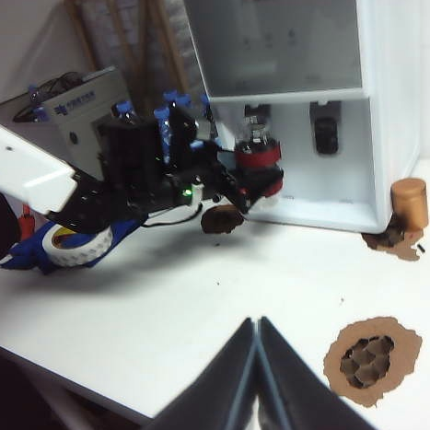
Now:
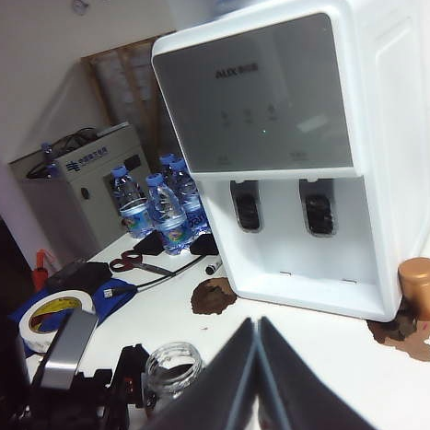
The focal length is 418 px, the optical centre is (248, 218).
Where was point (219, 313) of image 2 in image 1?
[228, 232]
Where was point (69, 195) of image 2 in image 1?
[58, 140]
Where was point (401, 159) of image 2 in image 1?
[400, 89]
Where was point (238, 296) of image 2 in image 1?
[245, 219]
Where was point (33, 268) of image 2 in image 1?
[19, 215]
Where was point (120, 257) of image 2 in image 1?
hidden
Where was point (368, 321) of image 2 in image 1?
[363, 234]
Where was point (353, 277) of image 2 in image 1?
[350, 197]
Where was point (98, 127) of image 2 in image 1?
[83, 71]
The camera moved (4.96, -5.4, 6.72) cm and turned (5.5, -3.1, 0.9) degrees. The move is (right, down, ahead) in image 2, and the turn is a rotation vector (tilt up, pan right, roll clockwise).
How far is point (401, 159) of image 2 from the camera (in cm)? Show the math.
Same point in image 1: (400, 89)
Lens distortion: small
Corrected for the turn = (400, 89) rotated by (-5.5, 3.1, -0.9) degrees = (420, 127)
Disparity in y = 127 - 159 = -32 px
Pixels from centre = 127 - 218 = -91 px
Depth = (focal length * move down - pixels from centre * move ahead) / disparity = (418 * (-5.4) - (-91) * 6.72) / (-32) = (-2257.2 - (-611.52)) / (-32) = -1645.68 / (-32) = 51.4 cm
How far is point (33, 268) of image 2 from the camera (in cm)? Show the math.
Same point in image 1: (19, 215)
Lens distortion: small
Corrected for the turn = (19, 215) rotated by (-5.5, 3.1, -0.9) degrees = (47, 258)
Disparity in x = 47 - 33 = 14 px
Pixels from centre = 47 - 248 = -201 px
Depth = (focal length * move right - pixels from centre * move ahead) / disparity = (418 * 4.96 - (-201) * 6.72) / 14 = (2073.28 - (-1350.72)) / 14 = 3424 / 14 = 244.6 cm
